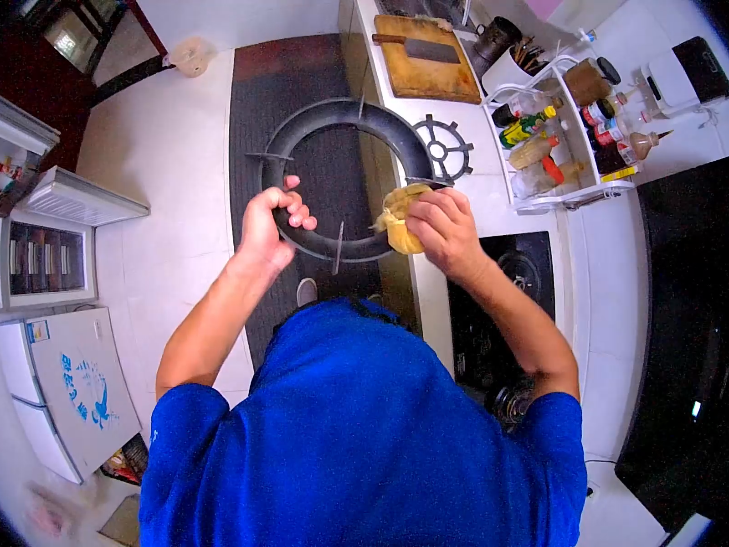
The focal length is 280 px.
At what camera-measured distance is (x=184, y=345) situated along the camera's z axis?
0.291 meters

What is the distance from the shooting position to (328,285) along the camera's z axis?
1417 millimetres

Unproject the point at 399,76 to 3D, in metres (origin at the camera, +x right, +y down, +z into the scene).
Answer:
(0.113, -0.622, 0.720)

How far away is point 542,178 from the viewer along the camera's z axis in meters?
0.666

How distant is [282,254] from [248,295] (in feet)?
0.218

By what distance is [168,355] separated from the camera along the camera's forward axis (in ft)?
0.968

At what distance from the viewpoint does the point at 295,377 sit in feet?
0.968

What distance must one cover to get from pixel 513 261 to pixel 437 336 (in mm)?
353

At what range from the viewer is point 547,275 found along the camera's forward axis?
82.7 cm

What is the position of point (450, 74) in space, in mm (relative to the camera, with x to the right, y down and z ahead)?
(291, -666, 730)

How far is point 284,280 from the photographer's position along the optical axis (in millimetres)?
1403

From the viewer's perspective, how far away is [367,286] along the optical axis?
131.4 centimetres

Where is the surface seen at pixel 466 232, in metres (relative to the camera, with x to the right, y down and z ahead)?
(0.132, -0.053, 0.344)

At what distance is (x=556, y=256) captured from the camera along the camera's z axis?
0.840 m

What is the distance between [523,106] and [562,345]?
0.723m
